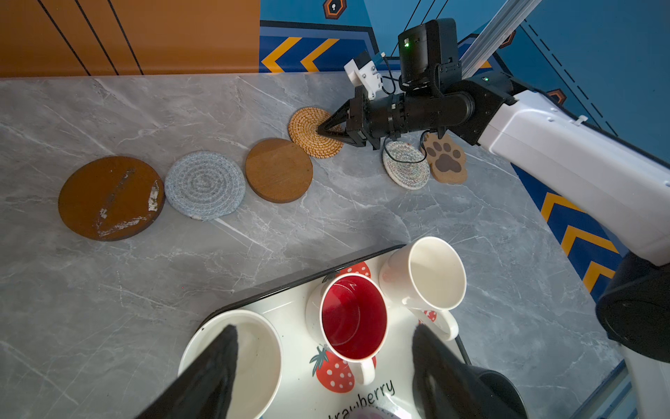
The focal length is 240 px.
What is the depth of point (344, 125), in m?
0.421
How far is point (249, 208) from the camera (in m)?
0.359
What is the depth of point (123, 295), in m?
0.279
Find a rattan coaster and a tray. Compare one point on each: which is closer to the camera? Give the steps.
Rattan coaster: at (304, 122), depth ≈ 44.1 cm
Tray: at (297, 398), depth ≈ 28.7 cm
Comparison: 28.7 < 44.1
Closer: tray
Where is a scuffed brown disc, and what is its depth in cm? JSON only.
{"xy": [111, 197], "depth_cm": 30.1}
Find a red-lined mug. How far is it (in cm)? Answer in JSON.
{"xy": [354, 315], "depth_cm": 33.0}
